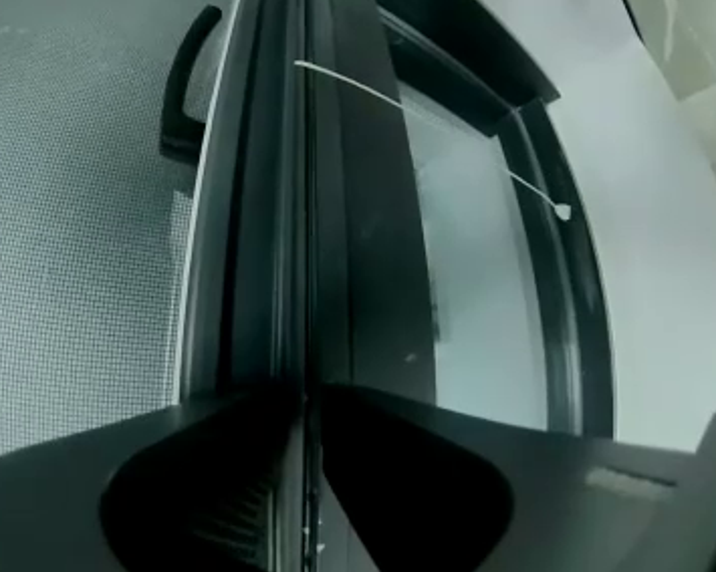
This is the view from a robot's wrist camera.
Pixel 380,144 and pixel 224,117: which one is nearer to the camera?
pixel 224,117
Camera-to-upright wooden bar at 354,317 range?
This photo doesn't show any upright wooden bar.
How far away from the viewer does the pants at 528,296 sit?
I can't spot any pants.
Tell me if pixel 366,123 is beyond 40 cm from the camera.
no
